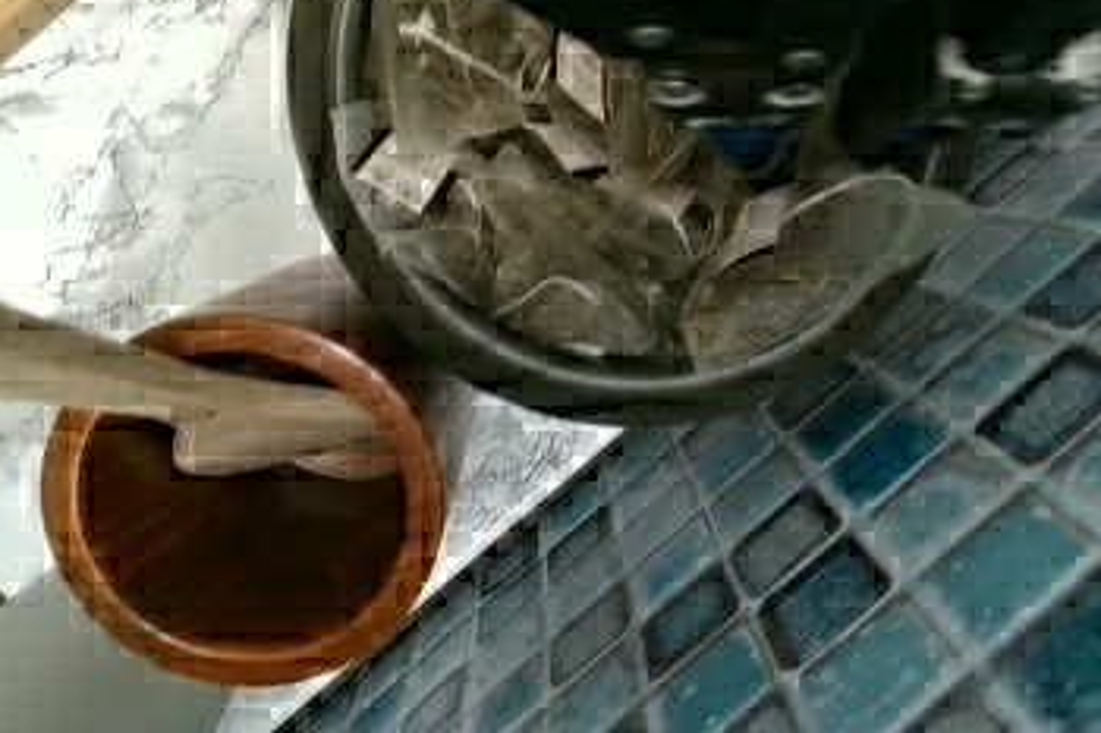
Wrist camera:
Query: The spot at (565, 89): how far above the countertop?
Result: 5.7 inches
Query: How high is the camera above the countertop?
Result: 14.2 inches
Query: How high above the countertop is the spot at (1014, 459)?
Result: 6.6 inches
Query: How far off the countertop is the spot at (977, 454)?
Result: 6.2 inches
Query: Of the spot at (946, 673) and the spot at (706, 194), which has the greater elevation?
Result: the spot at (946, 673)
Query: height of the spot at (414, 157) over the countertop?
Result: 5.9 inches
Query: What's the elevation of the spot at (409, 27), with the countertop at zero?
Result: 5.9 inches
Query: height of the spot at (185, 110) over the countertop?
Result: 0.0 inches
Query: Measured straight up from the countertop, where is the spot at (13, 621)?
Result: 3.5 inches
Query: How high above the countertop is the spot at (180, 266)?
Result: 0.0 inches
